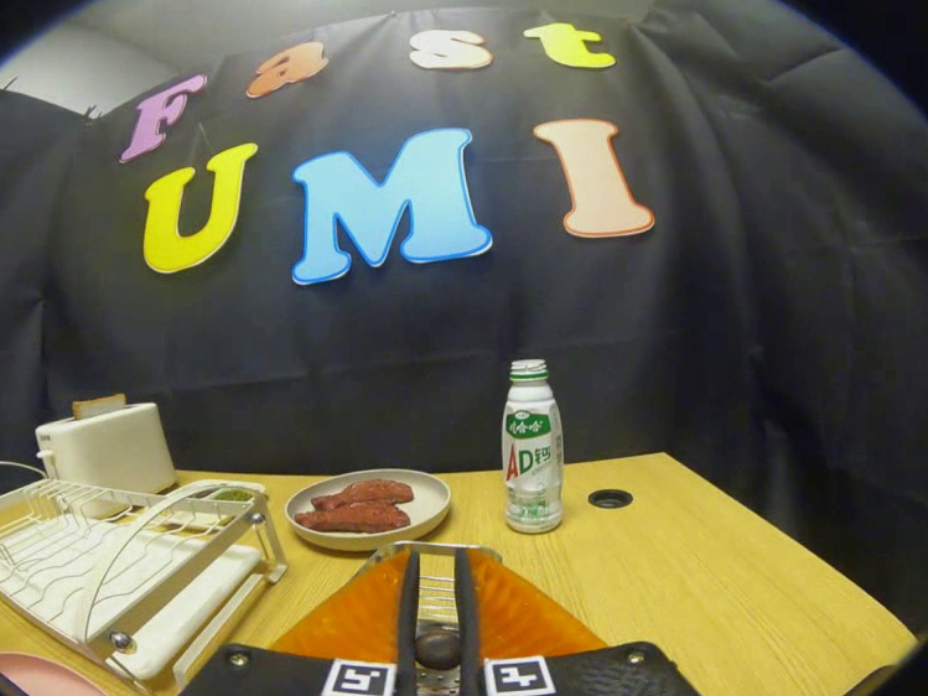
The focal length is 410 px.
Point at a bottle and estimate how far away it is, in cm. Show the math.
Position in the image: (532, 448)
Endpoints: (501, 446), (563, 446)
Size in pixels = 563 - 501 = 62 px
True size ~ 5.9 cm
Depth = focal length * true size / size in pixels = 410 * 5.9 / 62 = 39.0 cm
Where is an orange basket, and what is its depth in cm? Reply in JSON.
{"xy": [530, 622], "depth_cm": 8.9}
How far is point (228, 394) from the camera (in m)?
0.667
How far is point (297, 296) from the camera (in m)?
0.639
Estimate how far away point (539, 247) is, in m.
0.585
